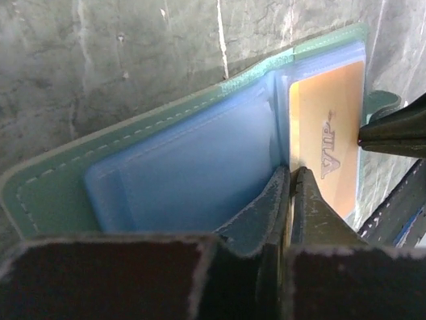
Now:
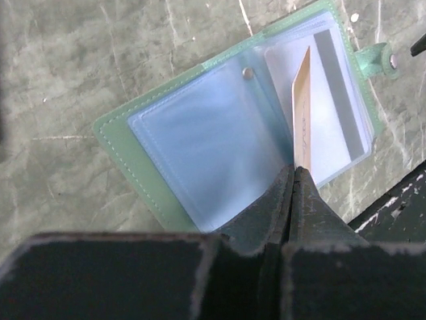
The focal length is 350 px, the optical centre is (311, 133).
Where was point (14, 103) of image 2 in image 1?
out of view
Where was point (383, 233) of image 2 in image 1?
hidden
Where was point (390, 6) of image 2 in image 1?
[384, 37]
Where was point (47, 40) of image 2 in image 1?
out of view
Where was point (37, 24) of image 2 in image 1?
out of view
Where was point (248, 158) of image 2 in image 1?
hidden
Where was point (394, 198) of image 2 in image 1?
hidden
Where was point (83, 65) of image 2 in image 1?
out of view
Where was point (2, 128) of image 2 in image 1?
out of view
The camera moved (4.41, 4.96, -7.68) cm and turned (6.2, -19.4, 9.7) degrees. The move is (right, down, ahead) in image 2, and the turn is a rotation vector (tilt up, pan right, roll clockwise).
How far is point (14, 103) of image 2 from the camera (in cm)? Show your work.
Same point in image 1: out of view, so can't triangulate
Depth: about 13.6 cm
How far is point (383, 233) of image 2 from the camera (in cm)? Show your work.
Same point in image 1: hidden, so can't triangulate
Depth: about 27.5 cm
